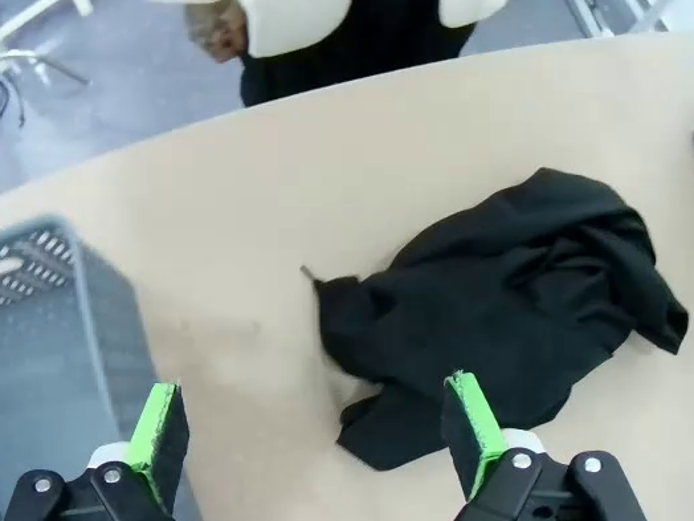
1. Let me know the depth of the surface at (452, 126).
It's 42.3 centimetres away.
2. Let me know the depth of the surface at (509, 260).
It's 33.0 centimetres away.
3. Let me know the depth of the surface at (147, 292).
It's 37.2 centimetres away.
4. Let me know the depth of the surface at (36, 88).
It's 132.8 centimetres away.
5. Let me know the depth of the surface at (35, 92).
It's 132.5 centimetres away.
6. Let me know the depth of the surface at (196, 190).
It's 39.2 centimetres away.
